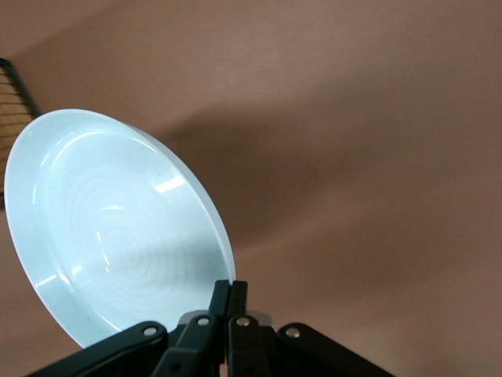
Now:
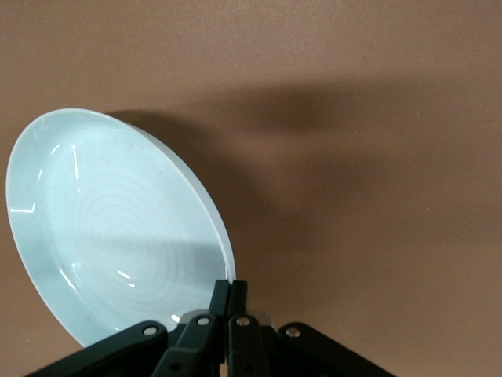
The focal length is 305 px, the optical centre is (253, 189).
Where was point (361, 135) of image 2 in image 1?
[482, 152]
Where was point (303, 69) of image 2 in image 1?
[445, 130]
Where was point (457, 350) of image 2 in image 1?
out of view
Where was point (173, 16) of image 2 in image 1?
[374, 123]
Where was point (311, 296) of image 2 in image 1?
[471, 252]
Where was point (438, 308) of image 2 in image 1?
out of view
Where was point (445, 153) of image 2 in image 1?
out of view
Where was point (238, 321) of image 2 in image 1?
on the gripper
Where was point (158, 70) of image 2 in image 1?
[367, 150]
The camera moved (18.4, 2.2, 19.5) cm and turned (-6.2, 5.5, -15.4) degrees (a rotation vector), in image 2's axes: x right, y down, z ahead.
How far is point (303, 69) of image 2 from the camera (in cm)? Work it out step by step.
In image 1: (445, 130)
Lens distortion: small
Without the rotation = (445, 130) rotated by (6.2, -5.5, 15.4) degrees = (422, 148)
Parallax in x = 422 - 303 = 119 px
Pixels from centre = 422 - 253 = 169 px
Depth = (focal length * move right - pixels from centre * move ahead) / parallax = (305 * 18.4 - 169 * 19.5) / 119 = (5612 - 3295.5) / 119 = 2316.5 / 119 = 19.5 cm
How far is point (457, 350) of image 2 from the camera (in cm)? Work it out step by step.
In image 1: out of view, so can't triangulate
Depth by eye: about 26.2 cm
